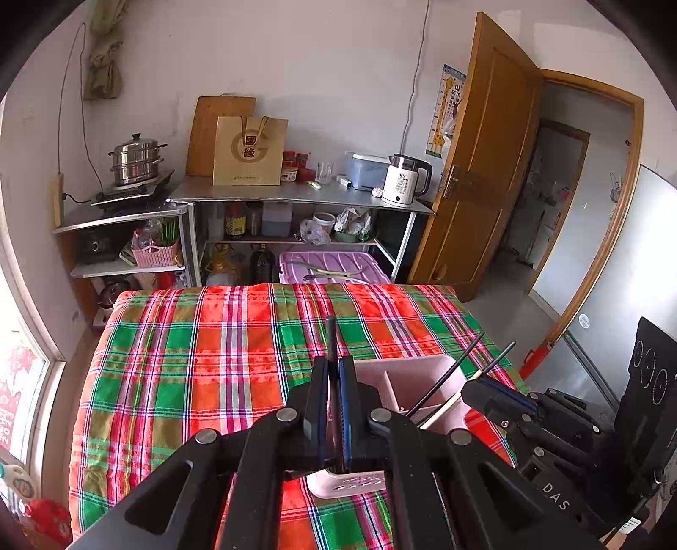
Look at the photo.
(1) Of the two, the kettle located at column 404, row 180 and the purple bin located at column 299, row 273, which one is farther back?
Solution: Looks like the purple bin.
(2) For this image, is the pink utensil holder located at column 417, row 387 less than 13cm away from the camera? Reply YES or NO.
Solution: NO
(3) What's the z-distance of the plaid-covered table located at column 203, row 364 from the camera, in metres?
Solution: It's roughly 0.338m from the lens.
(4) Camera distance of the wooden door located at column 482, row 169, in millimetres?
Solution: I'd estimate 1142mm.
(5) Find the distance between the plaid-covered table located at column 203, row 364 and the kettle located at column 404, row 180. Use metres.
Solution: approx 1.065m
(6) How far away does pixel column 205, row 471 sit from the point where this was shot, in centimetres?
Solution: That's 5.1cm.
